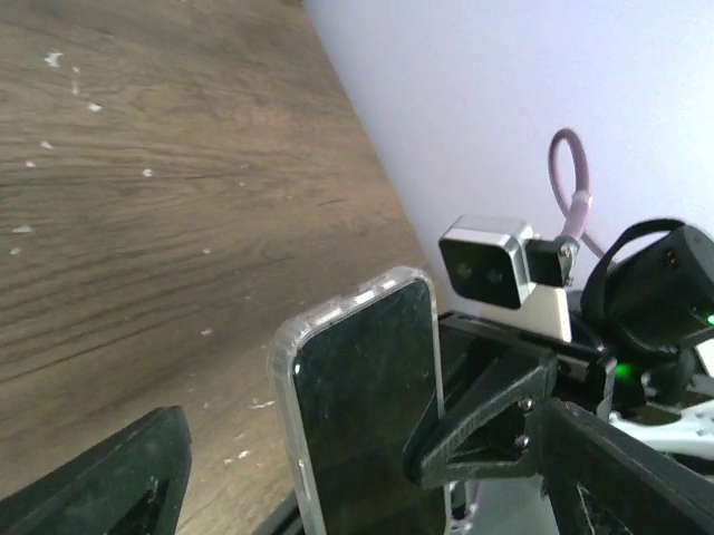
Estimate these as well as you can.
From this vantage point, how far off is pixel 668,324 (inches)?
approximately 9.4 in
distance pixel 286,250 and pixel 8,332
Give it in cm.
approximately 26.9 cm
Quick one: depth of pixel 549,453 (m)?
approximately 0.094 m
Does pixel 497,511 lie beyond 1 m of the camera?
no
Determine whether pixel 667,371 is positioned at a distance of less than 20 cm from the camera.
no
